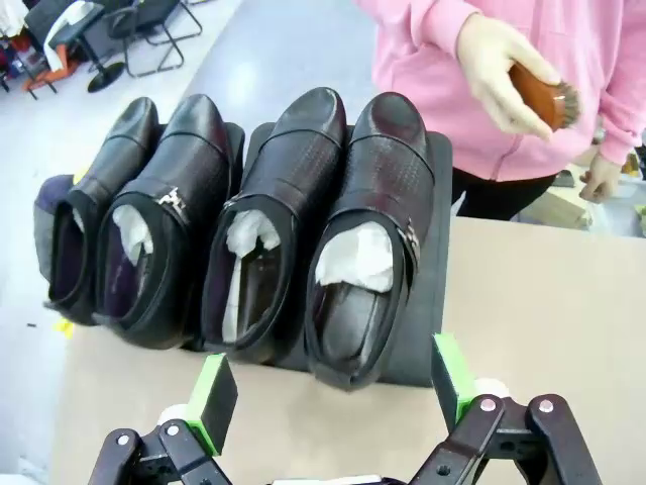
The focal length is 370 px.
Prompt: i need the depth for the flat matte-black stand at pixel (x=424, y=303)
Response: 324 millimetres

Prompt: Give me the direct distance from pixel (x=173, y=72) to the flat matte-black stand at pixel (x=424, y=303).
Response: 2499 millimetres

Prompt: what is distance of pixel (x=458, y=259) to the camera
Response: 418 millimetres

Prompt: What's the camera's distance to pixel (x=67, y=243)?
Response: 318 millimetres

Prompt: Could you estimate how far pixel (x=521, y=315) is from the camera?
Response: 379 millimetres

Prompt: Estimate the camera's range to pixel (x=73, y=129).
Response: 2083 millimetres

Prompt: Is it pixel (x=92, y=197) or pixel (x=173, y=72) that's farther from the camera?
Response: Pixel (x=173, y=72)

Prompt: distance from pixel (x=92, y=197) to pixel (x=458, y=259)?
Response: 406 millimetres

